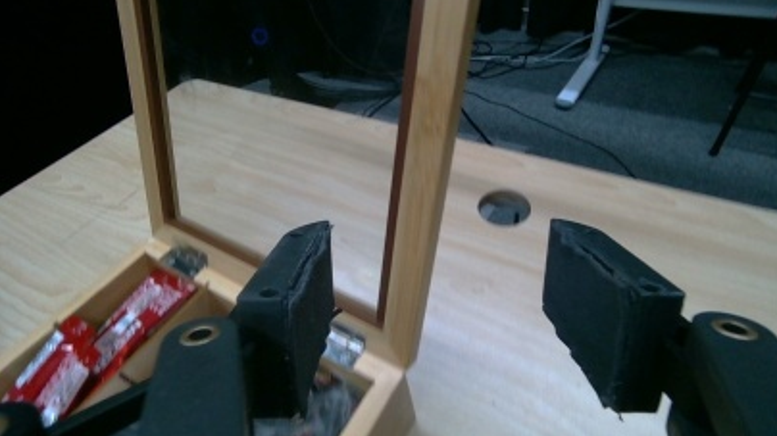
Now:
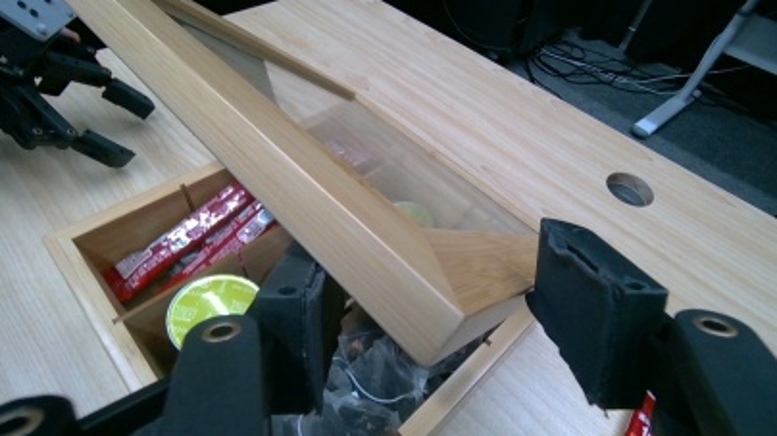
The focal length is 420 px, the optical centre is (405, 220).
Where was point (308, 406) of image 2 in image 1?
on the gripper
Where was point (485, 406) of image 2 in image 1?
out of view
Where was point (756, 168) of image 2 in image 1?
[684, 100]
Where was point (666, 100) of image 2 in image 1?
[579, 65]
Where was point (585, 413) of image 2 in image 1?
out of view
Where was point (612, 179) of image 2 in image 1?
[484, 203]
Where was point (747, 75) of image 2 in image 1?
[644, 18]
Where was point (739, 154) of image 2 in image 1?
[664, 92]
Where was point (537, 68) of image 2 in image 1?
hidden
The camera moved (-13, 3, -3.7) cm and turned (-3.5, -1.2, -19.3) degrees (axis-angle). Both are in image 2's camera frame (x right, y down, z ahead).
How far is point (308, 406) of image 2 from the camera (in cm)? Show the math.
In image 1: it moves with the camera, so can't triangulate
Depth by eye ≈ 7.4 cm
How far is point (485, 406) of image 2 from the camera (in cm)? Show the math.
In image 1: out of view, so can't triangulate
Depth by eye ≈ 28.0 cm
